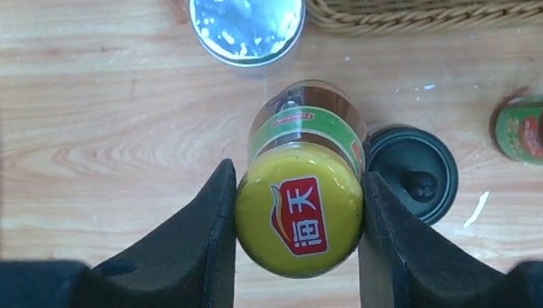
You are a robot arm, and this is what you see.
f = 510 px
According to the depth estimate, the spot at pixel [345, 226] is 123 mm from the camera.
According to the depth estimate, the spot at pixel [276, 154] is 126 mm from the camera.
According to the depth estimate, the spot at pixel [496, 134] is 382 mm from the camera.
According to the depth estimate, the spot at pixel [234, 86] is 401 mm from the camera.
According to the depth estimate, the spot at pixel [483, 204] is 402 mm from the camera.
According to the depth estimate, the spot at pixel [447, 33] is 393 mm from the camera.
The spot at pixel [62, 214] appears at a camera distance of 412 mm.
